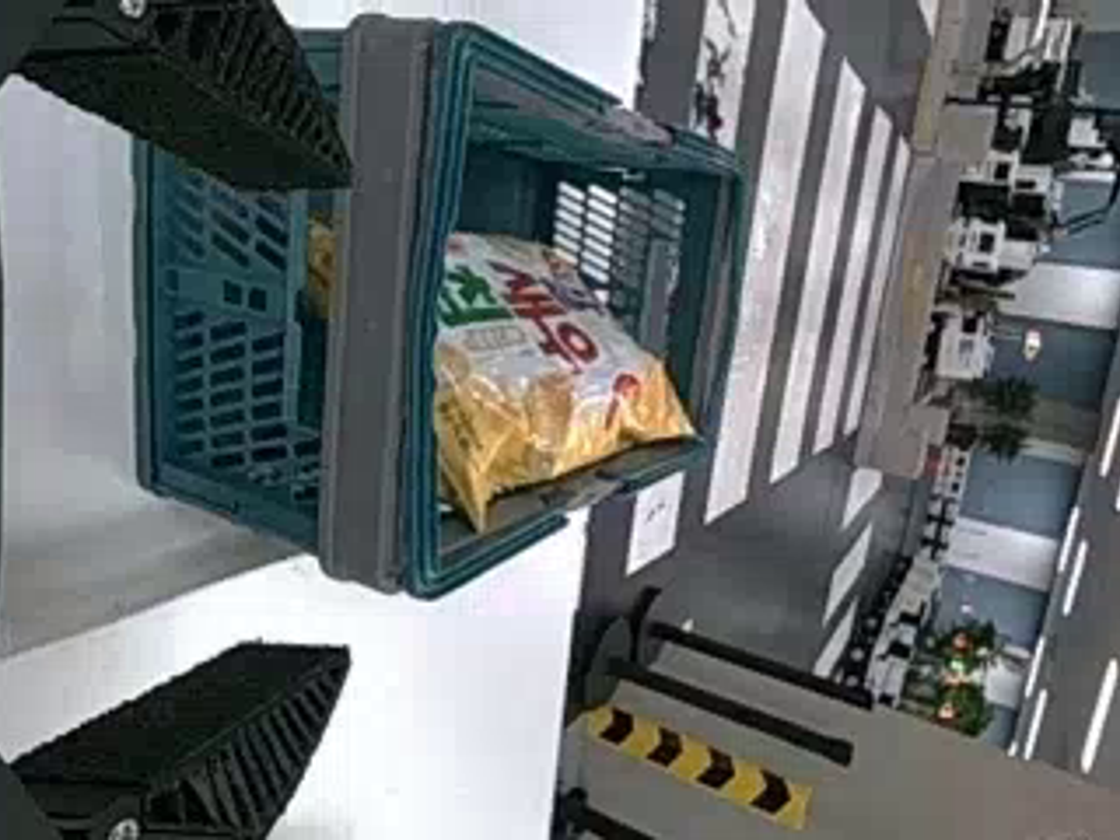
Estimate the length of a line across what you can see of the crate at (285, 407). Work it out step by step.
Actual size ≈ 34.6 cm
Edges: (141, 306), (736, 306)
Apparent size = 736 - 141 = 595 px
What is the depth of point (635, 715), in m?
2.67
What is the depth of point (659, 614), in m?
3.12
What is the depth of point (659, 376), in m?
0.48
